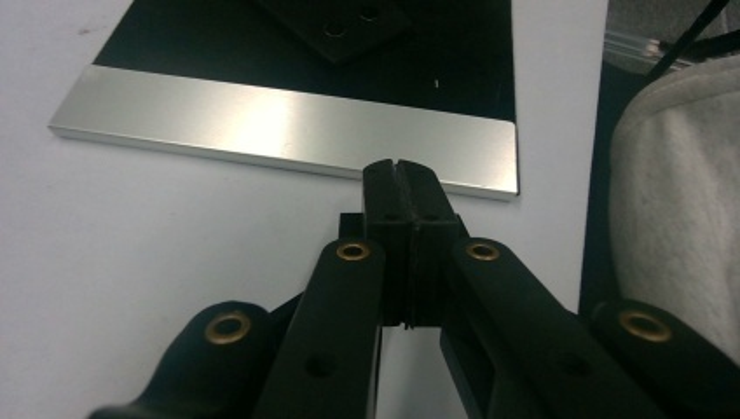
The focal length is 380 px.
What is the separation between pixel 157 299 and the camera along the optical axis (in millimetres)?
107

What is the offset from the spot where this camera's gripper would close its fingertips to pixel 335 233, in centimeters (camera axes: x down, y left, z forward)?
(1.2, 1.5, 1.1)

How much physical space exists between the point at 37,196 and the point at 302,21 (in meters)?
0.11

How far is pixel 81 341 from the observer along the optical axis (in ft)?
0.33

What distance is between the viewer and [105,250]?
11.3 cm

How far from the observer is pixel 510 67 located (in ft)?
0.51

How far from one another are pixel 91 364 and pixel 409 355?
3.30 inches

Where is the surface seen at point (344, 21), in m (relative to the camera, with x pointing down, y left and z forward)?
(-0.078, 0.011, 0.157)

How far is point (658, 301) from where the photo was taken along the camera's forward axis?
0.505ft

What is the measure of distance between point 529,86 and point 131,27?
164mm

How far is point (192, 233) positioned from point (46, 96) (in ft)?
0.27

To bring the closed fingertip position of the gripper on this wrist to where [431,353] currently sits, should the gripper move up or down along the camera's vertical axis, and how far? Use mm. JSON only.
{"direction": "down", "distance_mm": 44}

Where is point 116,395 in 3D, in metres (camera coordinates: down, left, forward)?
(0.047, 0.065, 0.096)

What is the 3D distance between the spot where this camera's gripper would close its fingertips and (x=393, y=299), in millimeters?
34

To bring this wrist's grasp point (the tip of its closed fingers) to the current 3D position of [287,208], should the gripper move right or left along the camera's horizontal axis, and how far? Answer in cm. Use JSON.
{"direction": "left", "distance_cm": 3.1}

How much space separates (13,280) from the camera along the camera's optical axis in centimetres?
10.8

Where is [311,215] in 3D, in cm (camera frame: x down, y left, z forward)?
(0.2, 1.9, 12.1)

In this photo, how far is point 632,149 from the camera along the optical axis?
0.19 m

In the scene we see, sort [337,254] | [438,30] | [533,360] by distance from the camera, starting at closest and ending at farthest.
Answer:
[533,360] → [337,254] → [438,30]

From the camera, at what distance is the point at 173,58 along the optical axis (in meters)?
0.15

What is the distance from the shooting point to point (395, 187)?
93 mm

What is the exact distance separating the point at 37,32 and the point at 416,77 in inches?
6.08

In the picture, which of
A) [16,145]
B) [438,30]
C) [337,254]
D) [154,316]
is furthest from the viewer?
[438,30]

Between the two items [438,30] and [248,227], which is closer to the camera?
[248,227]

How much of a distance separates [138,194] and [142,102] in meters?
0.04

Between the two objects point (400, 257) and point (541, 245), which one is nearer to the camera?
point (400, 257)

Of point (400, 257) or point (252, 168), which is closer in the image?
point (400, 257)
